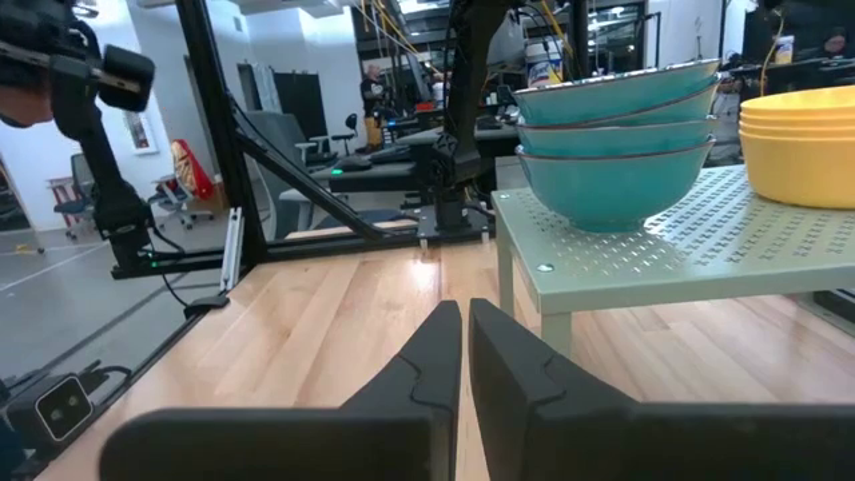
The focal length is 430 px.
L/R of the yellow bowl at (x=799, y=167) w.r.t. gripper = right
camera range to the yellow bowl at (x=799, y=167) (cm) = 26.9
